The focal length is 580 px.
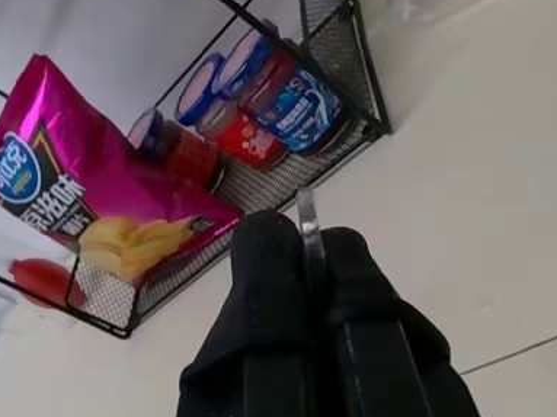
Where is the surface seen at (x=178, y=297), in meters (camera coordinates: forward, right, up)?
(0.466, -0.082, -0.073)

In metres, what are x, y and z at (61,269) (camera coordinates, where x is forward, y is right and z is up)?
(0.620, -0.239, -0.068)

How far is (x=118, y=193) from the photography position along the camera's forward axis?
1.335ft

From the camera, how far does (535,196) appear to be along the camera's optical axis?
0.251m

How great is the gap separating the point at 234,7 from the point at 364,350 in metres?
0.265

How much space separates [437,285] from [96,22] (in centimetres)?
45.7

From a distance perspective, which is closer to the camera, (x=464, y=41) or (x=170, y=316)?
(x=464, y=41)

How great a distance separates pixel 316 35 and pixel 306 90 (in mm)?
89

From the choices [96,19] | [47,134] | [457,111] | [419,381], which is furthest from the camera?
[96,19]

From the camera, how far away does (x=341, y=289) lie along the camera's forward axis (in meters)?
0.076

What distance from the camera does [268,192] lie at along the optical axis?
42.8 cm

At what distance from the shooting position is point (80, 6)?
0.559 meters

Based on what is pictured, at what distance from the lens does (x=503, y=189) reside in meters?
0.267

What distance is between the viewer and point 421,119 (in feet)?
1.123

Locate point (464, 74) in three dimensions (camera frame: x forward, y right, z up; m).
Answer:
(0.334, 0.106, 0.076)

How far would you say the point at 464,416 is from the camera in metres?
0.064

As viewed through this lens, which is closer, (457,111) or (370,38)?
(457,111)

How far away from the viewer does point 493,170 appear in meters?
0.278

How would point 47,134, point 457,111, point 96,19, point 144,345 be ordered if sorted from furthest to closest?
1. point 96,19
2. point 144,345
3. point 47,134
4. point 457,111

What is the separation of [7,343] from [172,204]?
1.874 ft

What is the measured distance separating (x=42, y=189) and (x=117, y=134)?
0.069 metres

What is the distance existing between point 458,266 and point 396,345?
207 millimetres

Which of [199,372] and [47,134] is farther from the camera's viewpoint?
[47,134]
